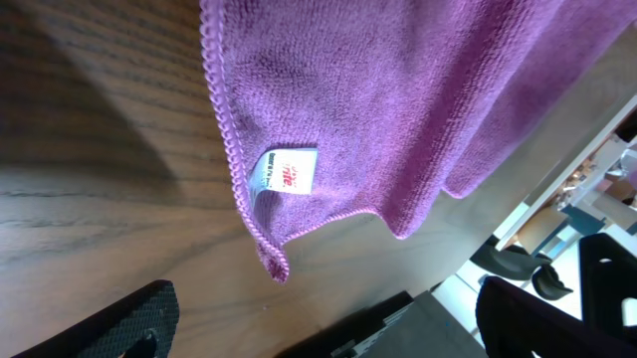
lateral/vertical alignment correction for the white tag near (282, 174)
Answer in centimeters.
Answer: left: 1.5 cm; up: 1.7 cm
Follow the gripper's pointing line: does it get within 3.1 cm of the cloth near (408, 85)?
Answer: no
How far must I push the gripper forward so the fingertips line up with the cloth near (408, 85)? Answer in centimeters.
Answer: 8.0 cm
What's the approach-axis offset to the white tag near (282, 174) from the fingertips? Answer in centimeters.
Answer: 4.6 cm
